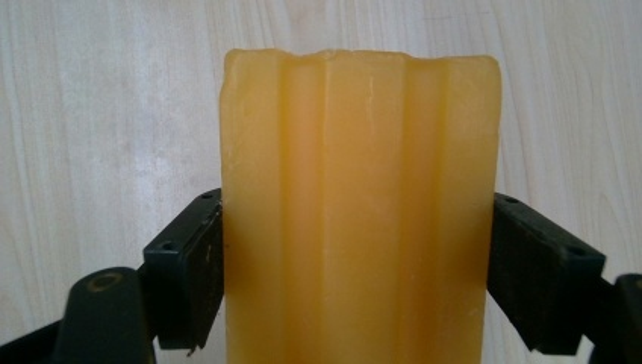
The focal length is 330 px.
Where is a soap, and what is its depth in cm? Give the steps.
Position in the image: (359, 134)
Edge pixels: (223, 207), (491, 207)
Size in pixels = 491 − 223 = 268 px
Physical size ≈ 6.6 cm
Depth = focal length × physical size ÷ size in pixels = 330 × 6.6 ÷ 268 = 8.1 cm
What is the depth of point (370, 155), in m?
0.077
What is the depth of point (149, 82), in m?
0.184
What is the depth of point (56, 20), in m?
0.180
